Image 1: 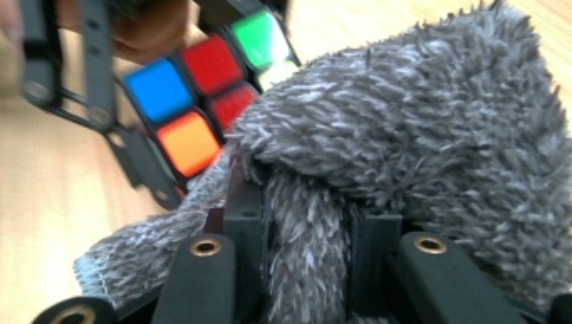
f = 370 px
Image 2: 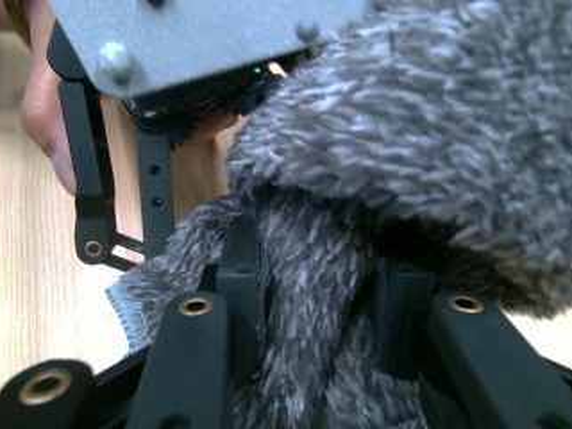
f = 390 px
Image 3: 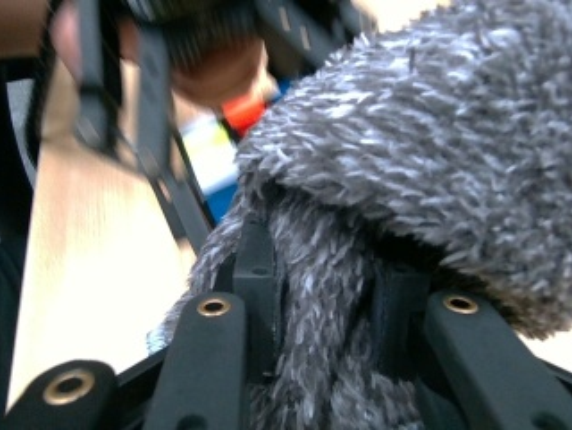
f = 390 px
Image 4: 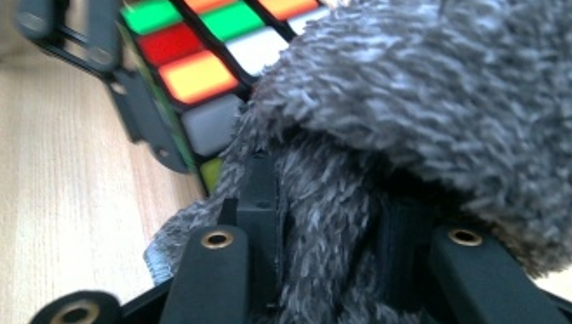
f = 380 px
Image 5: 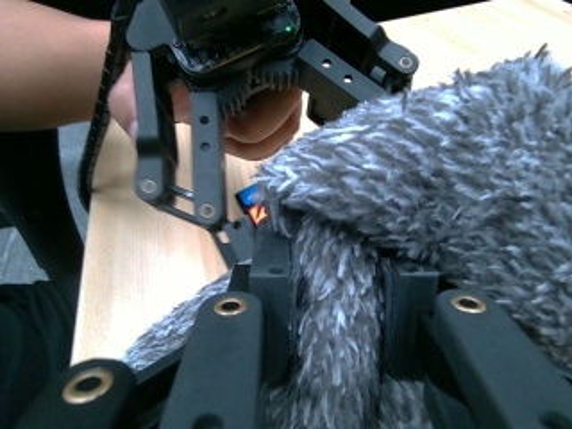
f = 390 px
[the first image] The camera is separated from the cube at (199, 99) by 12.1cm.
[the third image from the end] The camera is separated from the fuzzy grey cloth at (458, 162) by 6.6cm.
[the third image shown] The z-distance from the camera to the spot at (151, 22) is 13.3cm.
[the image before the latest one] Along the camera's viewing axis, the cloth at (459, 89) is 6.4cm out.
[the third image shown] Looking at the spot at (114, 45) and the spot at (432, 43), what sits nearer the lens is the spot at (432, 43).
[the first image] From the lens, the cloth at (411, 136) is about 7.5cm away.
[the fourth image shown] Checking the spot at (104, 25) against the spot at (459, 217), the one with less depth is the spot at (459, 217).
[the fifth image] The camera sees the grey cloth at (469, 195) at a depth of 7.3cm.
